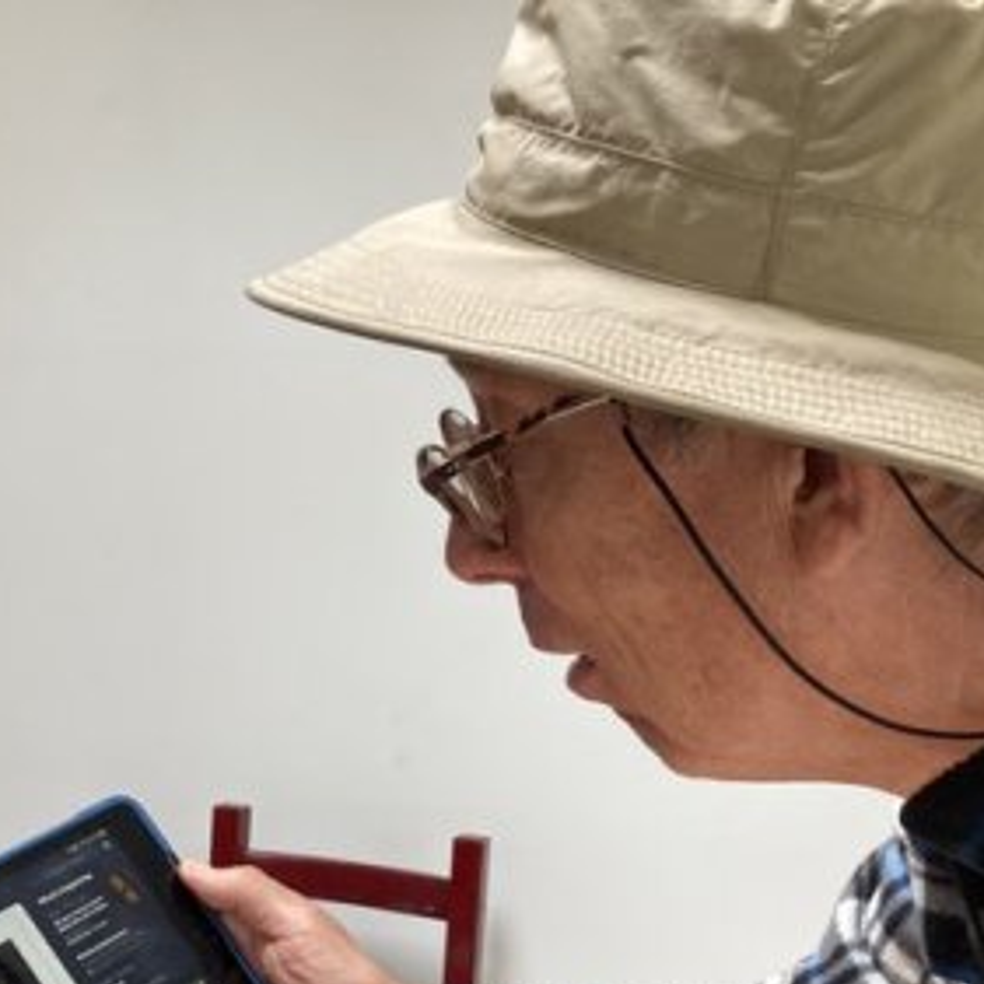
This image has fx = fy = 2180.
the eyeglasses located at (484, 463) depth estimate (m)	0.883
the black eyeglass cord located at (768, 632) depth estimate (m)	0.858
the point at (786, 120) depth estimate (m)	0.761
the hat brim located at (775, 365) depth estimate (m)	0.769
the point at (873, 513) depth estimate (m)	0.817
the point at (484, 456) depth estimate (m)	0.882
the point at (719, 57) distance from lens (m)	0.764
